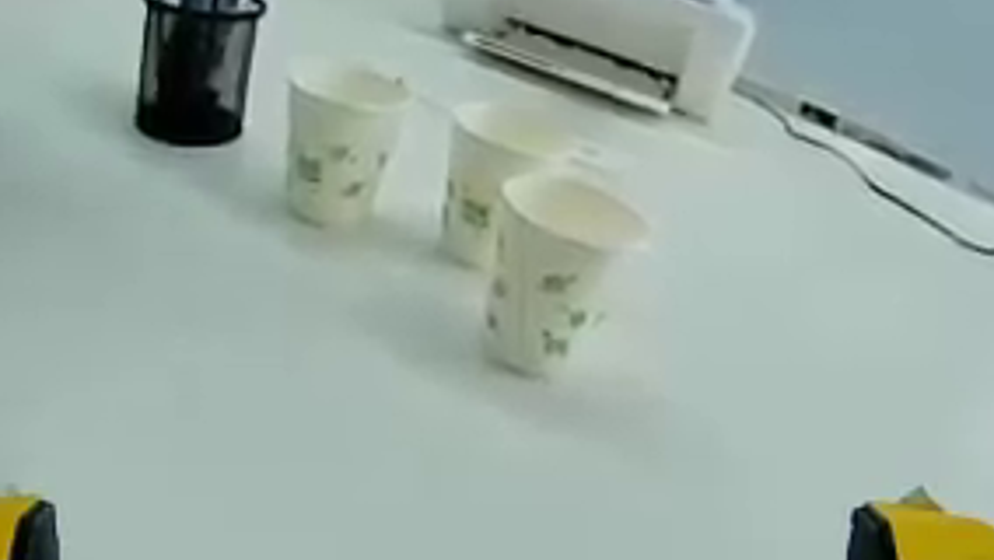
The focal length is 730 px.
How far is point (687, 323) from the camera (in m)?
0.440
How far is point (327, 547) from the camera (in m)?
0.234
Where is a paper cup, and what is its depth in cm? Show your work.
Position in the image: (537, 316)
Edge pixels: (495, 360), (590, 184)
Span in the image = √((590 − 495)² + (360 − 184)²) = 200 px
Physical span ≈ 10.0 cm
Depth = focal length × physical span ÷ span in the image = 730 × 10.0 ÷ 200 = 36.5 cm
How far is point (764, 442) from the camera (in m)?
0.343
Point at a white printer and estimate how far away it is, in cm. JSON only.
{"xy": [652, 43], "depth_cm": 91.0}
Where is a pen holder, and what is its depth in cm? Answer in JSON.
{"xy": [194, 71], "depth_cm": 47.7}
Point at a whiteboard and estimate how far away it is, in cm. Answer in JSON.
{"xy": [974, 1], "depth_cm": 98.3}
